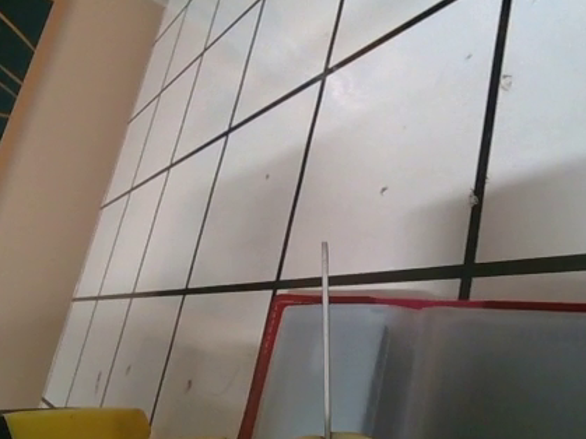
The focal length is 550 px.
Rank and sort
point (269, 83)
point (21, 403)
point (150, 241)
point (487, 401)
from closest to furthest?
point (487, 401) < point (269, 83) < point (150, 241) < point (21, 403)

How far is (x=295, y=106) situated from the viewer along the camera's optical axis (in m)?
0.27

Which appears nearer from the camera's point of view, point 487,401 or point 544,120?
point 487,401

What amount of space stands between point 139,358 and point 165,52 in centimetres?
35.6

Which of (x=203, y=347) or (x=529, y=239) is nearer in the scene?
(x=529, y=239)

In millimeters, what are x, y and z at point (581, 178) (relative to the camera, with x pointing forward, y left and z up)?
(126, -67, 10)

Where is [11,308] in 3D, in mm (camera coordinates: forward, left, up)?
(591, 299, -95)

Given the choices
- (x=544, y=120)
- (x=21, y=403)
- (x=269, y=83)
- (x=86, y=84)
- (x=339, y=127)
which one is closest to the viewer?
(x=544, y=120)

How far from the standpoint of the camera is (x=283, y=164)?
0.26m

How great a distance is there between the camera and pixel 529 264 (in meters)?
0.13

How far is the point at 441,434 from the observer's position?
121mm

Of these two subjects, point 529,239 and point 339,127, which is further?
point 339,127

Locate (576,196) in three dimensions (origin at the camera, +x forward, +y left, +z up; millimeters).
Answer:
(125, -66, 5)

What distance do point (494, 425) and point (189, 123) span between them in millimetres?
350

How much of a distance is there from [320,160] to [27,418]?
17.2 cm

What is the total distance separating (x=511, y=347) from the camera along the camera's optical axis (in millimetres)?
114

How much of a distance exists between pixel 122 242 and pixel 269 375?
313mm

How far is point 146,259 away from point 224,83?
0.442 feet

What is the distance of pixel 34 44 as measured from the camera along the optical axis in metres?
0.66

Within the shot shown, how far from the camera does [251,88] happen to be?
1.096ft

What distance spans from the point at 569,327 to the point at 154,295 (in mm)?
288

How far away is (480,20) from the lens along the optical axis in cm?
17.7

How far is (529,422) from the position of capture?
10.5 cm
